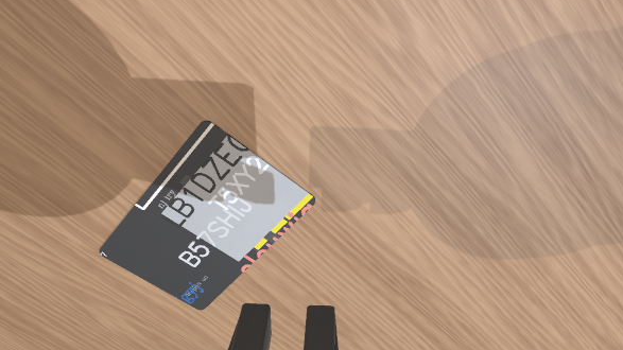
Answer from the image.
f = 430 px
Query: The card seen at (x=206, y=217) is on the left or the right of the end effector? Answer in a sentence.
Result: With the gripper as reference, the card seen at (x=206, y=217) sits to the left.
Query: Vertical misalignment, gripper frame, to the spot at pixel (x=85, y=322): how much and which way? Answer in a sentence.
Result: The vertical component of the spot at pixel (x=85, y=322)'s offset from the gripper axis, in the wrist image, is 7.0 centimeters down.
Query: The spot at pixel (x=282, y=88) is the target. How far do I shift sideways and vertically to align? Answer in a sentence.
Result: Aligning the claw with the spot at pixel (x=282, y=88) in the tool frame takes 0.5 centimeters to the left and 5.1 centimeters up.
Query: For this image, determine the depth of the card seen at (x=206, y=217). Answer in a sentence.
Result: The card seen at (x=206, y=217) is at a depth of 17.5 centimeters.
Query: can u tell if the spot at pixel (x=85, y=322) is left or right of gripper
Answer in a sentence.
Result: The spot at pixel (x=85, y=322) lies to the gripper's left.
